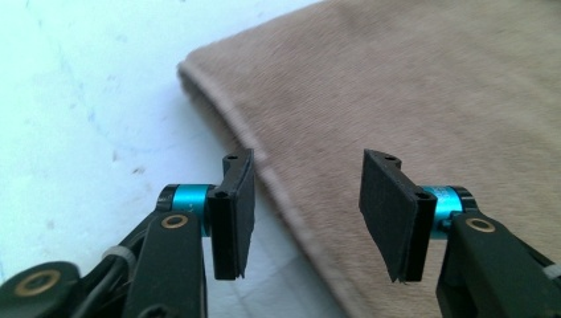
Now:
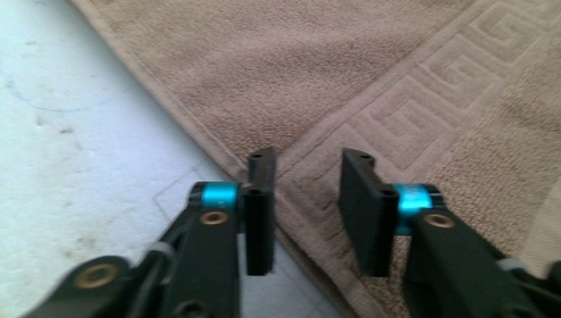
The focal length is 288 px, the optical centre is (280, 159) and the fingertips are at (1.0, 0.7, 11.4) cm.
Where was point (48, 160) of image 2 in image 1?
[121, 198]
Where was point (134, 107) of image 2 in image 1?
[200, 155]
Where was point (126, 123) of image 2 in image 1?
[192, 170]
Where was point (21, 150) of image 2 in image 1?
[99, 184]
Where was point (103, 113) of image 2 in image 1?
[172, 156]
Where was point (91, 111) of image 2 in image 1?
[162, 154]
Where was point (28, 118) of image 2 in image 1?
[105, 153]
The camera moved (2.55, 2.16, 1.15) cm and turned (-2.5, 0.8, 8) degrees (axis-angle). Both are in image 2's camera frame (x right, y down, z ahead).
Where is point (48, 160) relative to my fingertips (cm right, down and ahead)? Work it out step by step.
Match in image 1: (121, 198)
Lens distortion: small
Without the rotation = (121, 198) rotated by (2.5, -0.8, -8) degrees = (123, 208)
Disparity in x = 123 - 48 = 75 px
Pixels from centre = 123 - 280 = -157 px
Depth = (focal length × move right - pixels from centre × move ahead) / disparity = (288 × 2.55 - (-157) × 1.15) / 75 = (734.4 - (-180.55)) / 75 = 914.95 / 75 = 12.2 cm
Right of the camera ≈ -10.0 cm
Down from the camera ≈ 0.1 cm
From the fingertips = (right, down, depth) - fingertips = (-10.0, 0.1, 12.2) - (1.0, 0.7, 11.4) = (-11.0, -0.6, 0.8) cm
Between the fingers? no
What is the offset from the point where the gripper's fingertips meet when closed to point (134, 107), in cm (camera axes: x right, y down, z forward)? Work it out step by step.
Match in image 1: (200, 155)
Lens distortion: small
Without the rotation = (200, 155) rotated by (2.5, -0.8, -8) degrees = (195, 154)
Disparity in x = 195 - 134 = 61 px
Pixels from centre = 195 - 280 = -85 px
Depth = (focal length × move right - pixels from centre × move ahead) / disparity = (288 × 2.55 - (-85) × 1.15) / 61 = (734.4 - (-97.75)) / 61 = 832.15 / 61 = 13.6 cm
Right of the camera = (x - centre x) × depth / focal length = (134 - 280) × 13.6 / 288 = -6.9 cm
Down from the camera = (y - centre y) × depth / focal length = (107 - 159) × 13.6 / 288 = -2.5 cm
From the fingertips = (right, down, depth) - fingertips = (-6.9, -2.5, 13.6) - (1.0, 0.7, 11.4) = (-7.9, -3.2, 2.2) cm
Between the fingers? no
